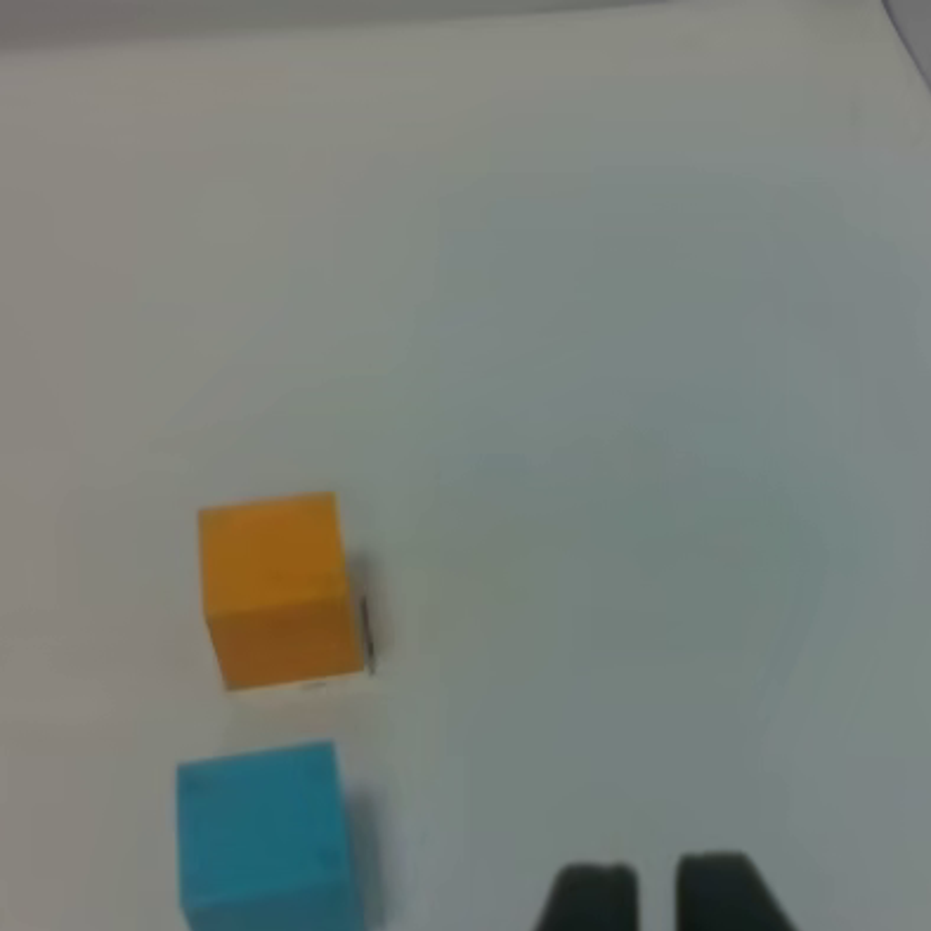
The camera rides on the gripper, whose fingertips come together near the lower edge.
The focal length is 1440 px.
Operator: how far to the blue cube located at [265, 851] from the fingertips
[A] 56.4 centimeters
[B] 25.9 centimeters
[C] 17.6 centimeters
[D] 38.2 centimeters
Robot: B
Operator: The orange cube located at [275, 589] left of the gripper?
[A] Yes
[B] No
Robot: A
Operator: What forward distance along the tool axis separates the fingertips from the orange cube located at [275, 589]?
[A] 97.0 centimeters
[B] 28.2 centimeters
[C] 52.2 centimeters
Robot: B
